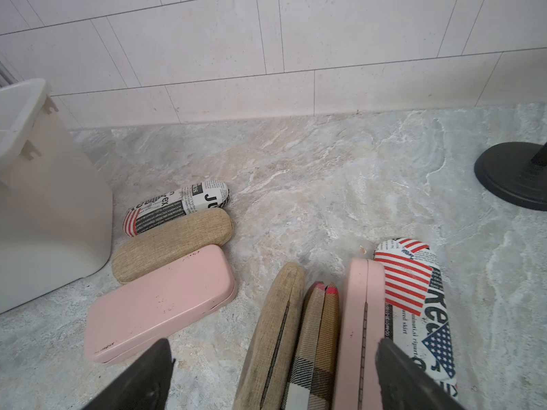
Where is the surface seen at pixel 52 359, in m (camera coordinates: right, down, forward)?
(-0.260, 0.170, 0.258)

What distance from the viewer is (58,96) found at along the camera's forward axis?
567 millimetres

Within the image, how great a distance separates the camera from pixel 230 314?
262 mm

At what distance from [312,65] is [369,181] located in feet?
0.824

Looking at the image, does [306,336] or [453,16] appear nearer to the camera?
[306,336]

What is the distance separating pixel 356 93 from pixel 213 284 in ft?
1.454

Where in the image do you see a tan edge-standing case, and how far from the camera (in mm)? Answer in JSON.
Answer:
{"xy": [279, 319], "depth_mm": 196}

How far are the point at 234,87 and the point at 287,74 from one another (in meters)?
0.118

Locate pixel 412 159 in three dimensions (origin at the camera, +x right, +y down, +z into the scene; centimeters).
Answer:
(22.2, -6.7, 37.7)

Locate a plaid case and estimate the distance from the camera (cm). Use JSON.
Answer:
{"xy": [314, 337], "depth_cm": 18.3}

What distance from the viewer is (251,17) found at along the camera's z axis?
16.71 inches

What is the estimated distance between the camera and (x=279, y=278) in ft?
0.728

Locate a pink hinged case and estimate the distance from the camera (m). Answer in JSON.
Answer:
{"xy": [361, 319], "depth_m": 0.176}

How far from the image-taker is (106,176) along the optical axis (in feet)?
1.556

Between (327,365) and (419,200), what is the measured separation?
252 millimetres

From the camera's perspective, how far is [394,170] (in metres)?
0.367

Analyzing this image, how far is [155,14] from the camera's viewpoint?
431mm

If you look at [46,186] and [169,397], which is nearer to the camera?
[169,397]

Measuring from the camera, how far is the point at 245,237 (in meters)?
0.328

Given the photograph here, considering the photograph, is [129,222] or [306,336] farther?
[129,222]
